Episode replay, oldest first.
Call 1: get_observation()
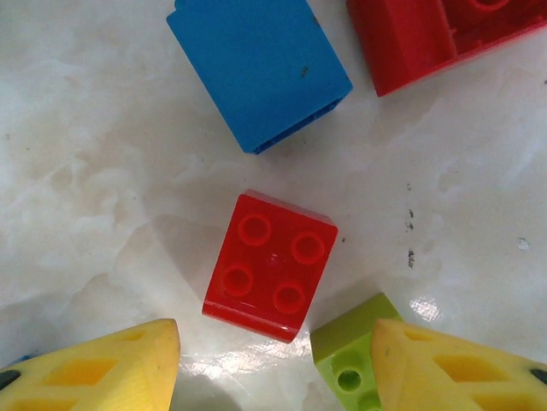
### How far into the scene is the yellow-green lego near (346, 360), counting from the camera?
104 mm.

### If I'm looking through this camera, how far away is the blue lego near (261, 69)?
It's about 82 mm away.

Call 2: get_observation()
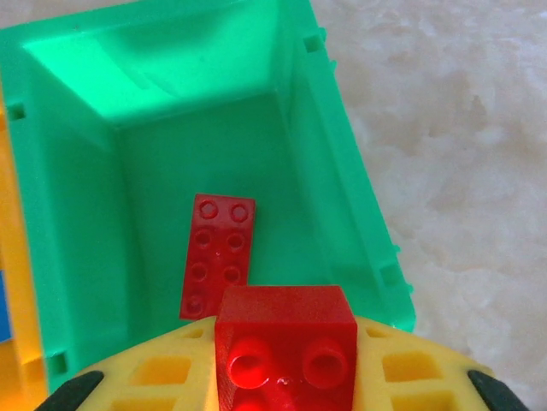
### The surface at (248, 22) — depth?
The depth is 141 mm.

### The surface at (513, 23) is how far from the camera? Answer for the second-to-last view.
89 mm.

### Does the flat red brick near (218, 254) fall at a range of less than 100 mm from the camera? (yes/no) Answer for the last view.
No

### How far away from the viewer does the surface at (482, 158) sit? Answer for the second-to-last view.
115 mm from the camera.

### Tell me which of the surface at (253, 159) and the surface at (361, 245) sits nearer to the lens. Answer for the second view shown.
Looks like the surface at (361, 245).

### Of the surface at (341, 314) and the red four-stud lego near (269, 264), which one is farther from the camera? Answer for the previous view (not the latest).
The surface at (341, 314).

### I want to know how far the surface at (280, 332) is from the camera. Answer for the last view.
It's about 68 mm away.

